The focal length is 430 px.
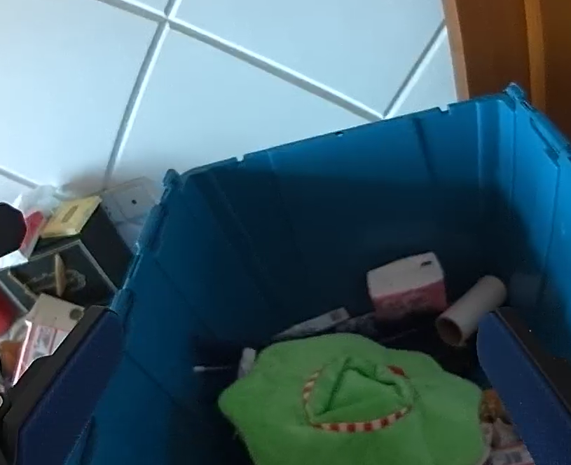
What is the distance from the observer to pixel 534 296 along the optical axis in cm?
40.8

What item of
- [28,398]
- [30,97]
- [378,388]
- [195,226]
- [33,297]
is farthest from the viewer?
[33,297]

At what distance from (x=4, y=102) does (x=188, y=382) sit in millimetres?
670

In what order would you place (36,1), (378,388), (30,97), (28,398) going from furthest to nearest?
(30,97), (36,1), (378,388), (28,398)

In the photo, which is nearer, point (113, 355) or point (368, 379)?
point (113, 355)

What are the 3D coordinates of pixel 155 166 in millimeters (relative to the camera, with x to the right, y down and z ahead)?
(-252, -123, 802)

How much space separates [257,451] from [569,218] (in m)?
0.307

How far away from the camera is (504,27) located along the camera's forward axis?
0.545m

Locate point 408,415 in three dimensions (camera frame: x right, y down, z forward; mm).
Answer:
(95, 148, 313)

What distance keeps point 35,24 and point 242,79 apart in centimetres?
39.6

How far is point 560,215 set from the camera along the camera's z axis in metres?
0.318

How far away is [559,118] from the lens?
0.604 meters

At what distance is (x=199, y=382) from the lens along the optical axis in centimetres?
39.5

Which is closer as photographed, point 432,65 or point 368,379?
point 368,379

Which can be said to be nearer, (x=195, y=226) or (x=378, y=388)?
(x=378, y=388)

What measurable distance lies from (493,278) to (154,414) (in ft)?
1.443

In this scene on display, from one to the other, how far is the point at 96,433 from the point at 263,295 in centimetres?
35.3

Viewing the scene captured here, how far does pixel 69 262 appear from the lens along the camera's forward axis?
2.486 feet

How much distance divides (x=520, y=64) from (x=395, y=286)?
16.59 inches

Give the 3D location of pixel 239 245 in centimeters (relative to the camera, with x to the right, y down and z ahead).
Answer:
(-5.8, 1.6, 54.8)

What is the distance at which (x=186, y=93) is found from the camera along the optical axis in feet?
2.338

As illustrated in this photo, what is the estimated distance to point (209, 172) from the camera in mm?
491

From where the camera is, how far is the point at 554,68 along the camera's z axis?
21.43 inches
